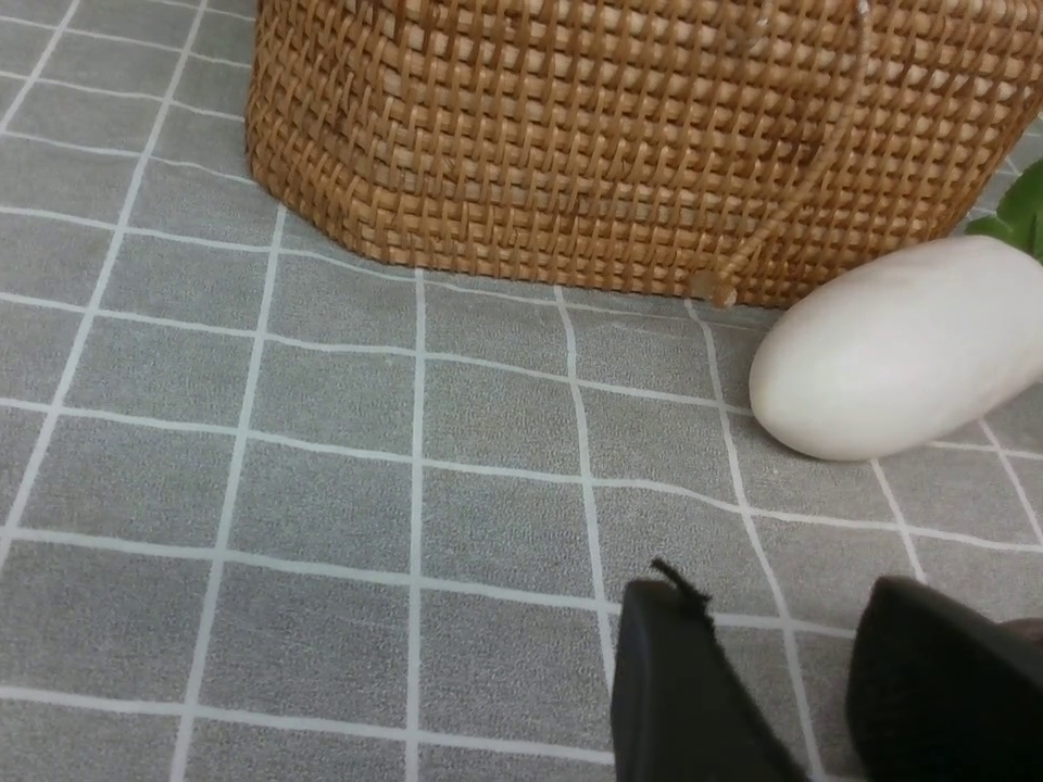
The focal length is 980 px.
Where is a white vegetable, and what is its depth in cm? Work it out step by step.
Pixel: (927, 335)
Opposite edges: (867, 263), (944, 434)
Span in pixels = √((944 − 867)² + (434 − 263)²) = 188 px
Physical span ≈ 5.5 cm
Depth = focal length × physical span / span in pixels = 980 × 5.5 / 188 = 28.7 cm
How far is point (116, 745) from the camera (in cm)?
20.1
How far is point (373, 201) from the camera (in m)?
0.310
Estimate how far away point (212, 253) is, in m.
0.313
